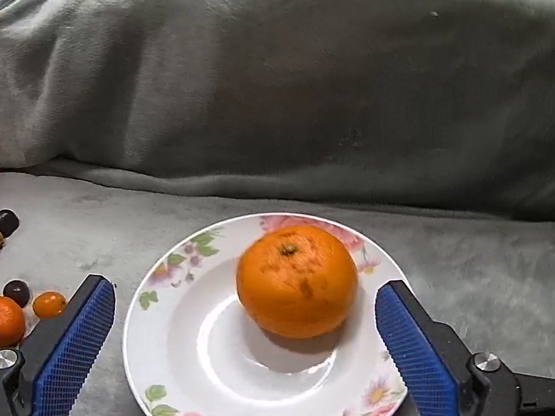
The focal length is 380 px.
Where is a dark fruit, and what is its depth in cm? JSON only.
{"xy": [16, 291], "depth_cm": 26.3}
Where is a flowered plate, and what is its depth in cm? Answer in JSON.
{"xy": [240, 396], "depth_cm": 20.0}
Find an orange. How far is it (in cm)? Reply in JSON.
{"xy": [295, 277], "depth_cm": 20.0}
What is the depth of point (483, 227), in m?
0.271
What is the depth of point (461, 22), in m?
0.201
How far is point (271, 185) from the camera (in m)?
0.337
